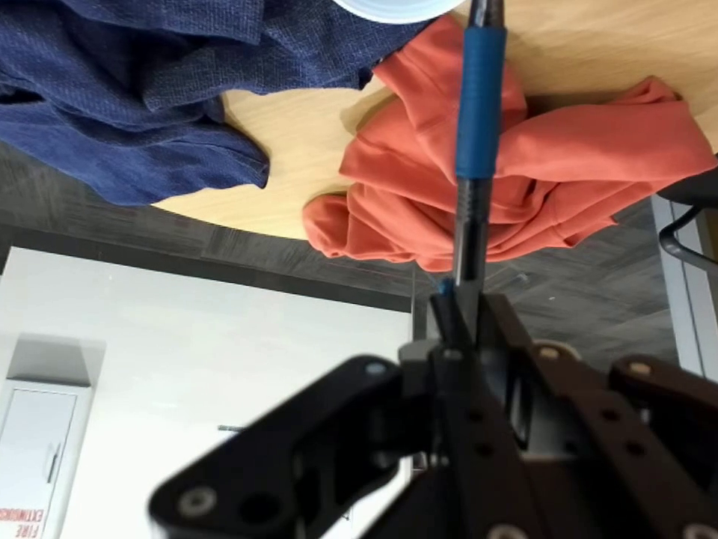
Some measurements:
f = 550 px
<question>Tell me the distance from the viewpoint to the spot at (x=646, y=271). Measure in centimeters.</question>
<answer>The spot at (x=646, y=271) sits about 302.3 cm away.</answer>
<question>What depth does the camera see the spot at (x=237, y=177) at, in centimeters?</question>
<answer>The depth is 70.3 cm.</answer>
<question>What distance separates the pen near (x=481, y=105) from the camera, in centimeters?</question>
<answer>I'd estimate 15.3 cm.</answer>
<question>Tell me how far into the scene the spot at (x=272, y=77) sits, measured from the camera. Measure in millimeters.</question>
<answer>It's 496 mm away.</answer>
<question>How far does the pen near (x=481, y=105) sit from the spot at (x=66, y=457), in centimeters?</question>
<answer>That's roughly 281.7 cm.</answer>
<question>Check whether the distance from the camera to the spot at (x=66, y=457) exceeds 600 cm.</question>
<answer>no</answer>
